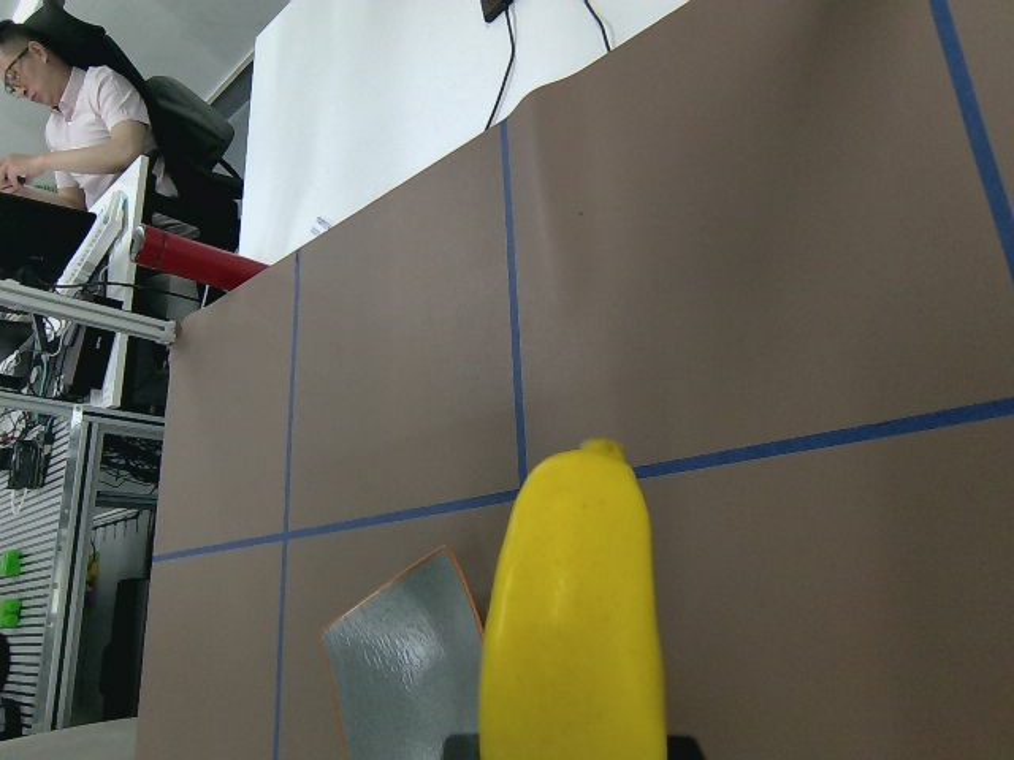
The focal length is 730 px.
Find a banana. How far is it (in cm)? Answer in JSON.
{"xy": [572, 687], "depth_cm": 13.6}
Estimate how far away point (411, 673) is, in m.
0.638
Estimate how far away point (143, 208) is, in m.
1.984
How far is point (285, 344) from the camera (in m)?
1.013
